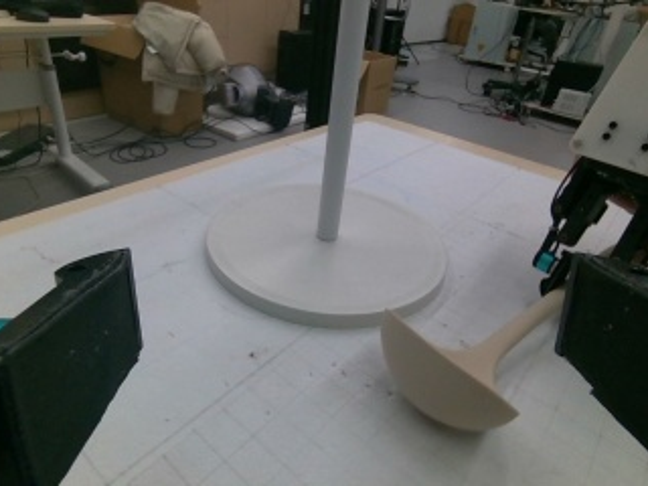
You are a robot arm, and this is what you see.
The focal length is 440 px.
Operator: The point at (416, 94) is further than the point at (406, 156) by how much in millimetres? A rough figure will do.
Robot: Just about 3005 mm.
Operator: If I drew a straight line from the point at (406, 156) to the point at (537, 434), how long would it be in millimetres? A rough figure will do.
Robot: I'd say 422 mm.
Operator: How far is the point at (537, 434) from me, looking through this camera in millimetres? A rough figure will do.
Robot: Roughly 252 mm.
